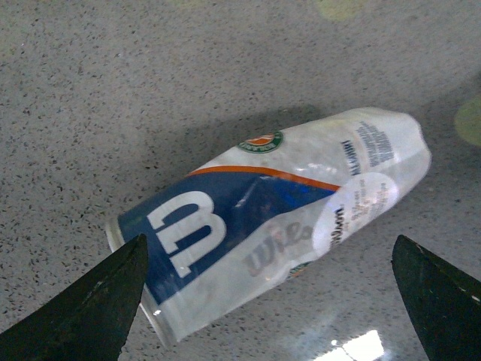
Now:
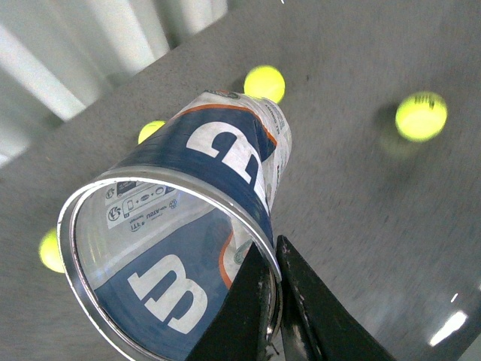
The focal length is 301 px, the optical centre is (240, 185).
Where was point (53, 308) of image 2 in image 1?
out of view
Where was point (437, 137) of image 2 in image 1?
out of view
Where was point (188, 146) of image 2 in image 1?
moved
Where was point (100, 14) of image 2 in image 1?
out of view
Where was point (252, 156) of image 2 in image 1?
moved
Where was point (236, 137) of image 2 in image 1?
moved
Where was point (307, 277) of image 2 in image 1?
on the gripper
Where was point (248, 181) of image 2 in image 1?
moved
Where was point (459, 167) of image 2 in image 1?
out of view
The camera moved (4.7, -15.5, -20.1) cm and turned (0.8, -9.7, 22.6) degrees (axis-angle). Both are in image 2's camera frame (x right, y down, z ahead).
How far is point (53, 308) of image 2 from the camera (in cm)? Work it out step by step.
Same point in image 1: out of view, so can't triangulate
Estimated depth ≈ 42.2 cm
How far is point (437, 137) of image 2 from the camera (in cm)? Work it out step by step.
Same point in image 1: out of view, so can't triangulate
Estimated depth ≈ 48.1 cm
